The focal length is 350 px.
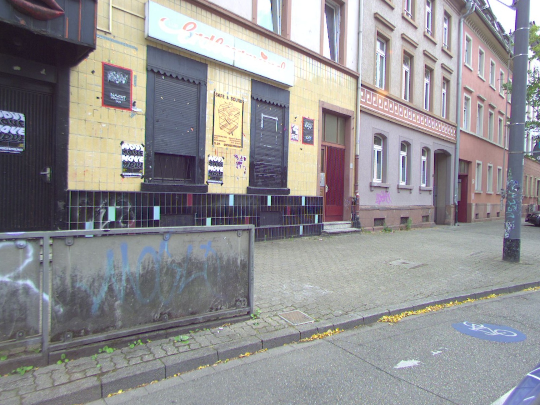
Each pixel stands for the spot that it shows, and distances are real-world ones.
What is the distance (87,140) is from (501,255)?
32.1ft

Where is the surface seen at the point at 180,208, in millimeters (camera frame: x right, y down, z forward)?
(-1816, 107, 7153)

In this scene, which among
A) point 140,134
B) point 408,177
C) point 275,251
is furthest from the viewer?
point 408,177

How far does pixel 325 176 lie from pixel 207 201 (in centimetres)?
475

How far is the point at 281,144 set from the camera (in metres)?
9.38

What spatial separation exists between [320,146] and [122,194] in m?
6.19

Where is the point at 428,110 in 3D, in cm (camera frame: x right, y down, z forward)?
(708, -393, 1614)

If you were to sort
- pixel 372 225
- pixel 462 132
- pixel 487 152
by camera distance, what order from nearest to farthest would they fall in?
pixel 372 225
pixel 462 132
pixel 487 152

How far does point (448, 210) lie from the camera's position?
751 inches

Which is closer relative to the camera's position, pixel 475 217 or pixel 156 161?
pixel 156 161

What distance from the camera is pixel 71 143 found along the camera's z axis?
18.8ft

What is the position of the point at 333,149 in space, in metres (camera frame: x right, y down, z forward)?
(2.04, -1.62, 11.43)

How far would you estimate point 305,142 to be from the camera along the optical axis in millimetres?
10077

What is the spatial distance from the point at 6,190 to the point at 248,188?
15.8 ft

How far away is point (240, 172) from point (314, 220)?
9.73 feet

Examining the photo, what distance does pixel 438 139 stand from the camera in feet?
56.2

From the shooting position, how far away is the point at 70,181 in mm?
5776

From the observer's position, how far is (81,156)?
587 centimetres

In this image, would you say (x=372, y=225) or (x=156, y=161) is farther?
(x=372, y=225)

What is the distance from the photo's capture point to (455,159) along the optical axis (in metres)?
18.9

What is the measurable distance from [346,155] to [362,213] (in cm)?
204

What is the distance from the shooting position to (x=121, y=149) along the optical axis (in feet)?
20.8

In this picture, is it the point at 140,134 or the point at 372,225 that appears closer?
the point at 140,134
